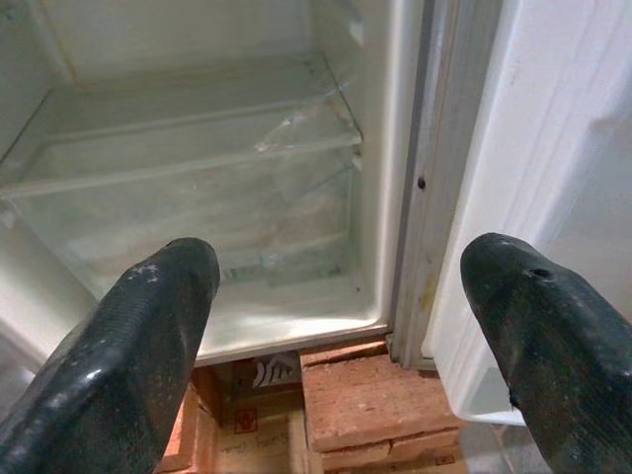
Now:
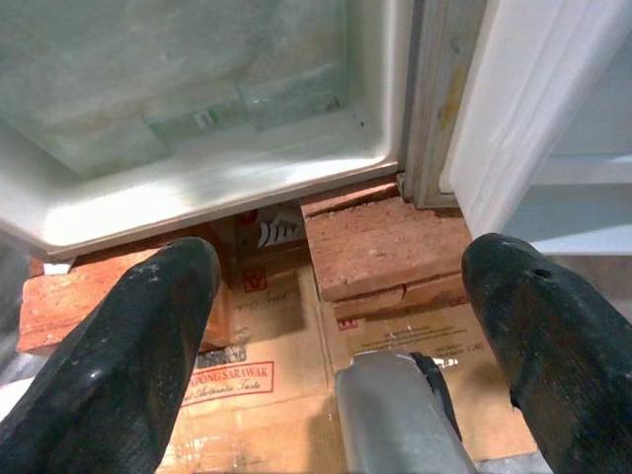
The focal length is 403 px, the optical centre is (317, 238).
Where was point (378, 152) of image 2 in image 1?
[371, 315]
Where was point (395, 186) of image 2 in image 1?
[384, 344]
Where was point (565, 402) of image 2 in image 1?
on the gripper
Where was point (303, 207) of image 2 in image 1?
[302, 357]
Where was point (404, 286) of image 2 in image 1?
[390, 442]
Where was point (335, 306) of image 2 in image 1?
[323, 457]
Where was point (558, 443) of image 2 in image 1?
on the gripper
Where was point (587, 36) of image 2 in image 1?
hidden
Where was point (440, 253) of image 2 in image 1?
[424, 412]
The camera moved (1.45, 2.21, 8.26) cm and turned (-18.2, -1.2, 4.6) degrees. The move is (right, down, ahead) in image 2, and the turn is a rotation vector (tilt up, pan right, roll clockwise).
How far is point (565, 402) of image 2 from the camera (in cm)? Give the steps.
Same point in image 1: it moves with the camera, so can't triangulate
Depth ≈ 6.4 cm
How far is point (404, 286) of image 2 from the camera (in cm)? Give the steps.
Same point in image 1: (390, 442)
Lens distortion: small
Corrected for the turn = (390, 442) rotated by (18.2, 1.2, -4.6) degrees = (401, 294)
Parallax in y = 294 − 286 = 8 px, too small to triangulate
Depth ≈ 51.6 cm
